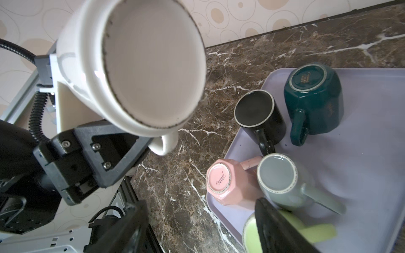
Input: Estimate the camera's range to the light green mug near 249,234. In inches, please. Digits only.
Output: 7.4
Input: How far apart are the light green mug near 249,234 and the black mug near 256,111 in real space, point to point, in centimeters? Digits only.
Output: 18.1
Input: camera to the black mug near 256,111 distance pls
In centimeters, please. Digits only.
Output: 26.5
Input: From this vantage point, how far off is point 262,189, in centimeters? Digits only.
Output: 21.0
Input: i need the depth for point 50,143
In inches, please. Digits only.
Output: 5.1
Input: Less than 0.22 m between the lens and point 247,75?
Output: No
